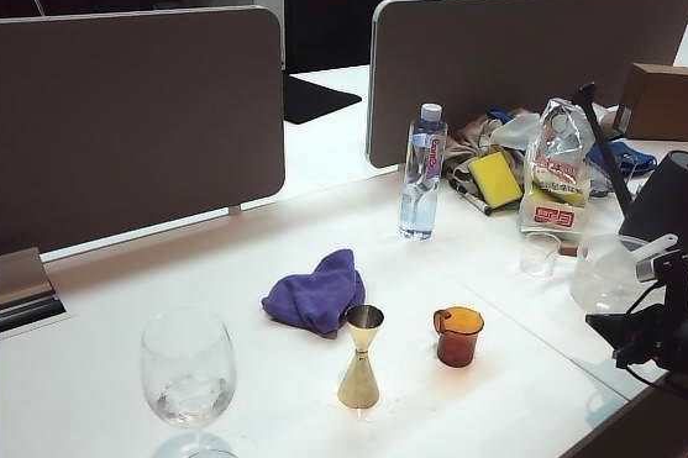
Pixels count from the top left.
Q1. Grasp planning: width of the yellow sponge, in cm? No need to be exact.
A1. Approx. 7 cm.

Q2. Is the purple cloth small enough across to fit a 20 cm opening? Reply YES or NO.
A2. YES.

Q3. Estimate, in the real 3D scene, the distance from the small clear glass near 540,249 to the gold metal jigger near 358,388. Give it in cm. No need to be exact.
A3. Approx. 44 cm.

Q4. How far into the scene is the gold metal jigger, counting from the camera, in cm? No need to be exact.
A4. Approx. 67 cm.

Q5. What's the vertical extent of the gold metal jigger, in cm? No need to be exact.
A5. Approx. 12 cm.

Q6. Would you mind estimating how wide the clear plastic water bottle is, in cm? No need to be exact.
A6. Approx. 6 cm.

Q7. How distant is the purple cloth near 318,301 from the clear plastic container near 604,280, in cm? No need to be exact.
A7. Approx. 43 cm.

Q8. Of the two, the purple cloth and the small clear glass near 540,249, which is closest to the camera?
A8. The purple cloth.

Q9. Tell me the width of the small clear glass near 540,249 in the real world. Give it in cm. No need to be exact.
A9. Approx. 6 cm.

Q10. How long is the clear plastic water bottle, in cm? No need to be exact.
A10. Approx. 23 cm.

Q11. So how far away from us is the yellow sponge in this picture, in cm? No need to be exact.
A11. Approx. 112 cm.

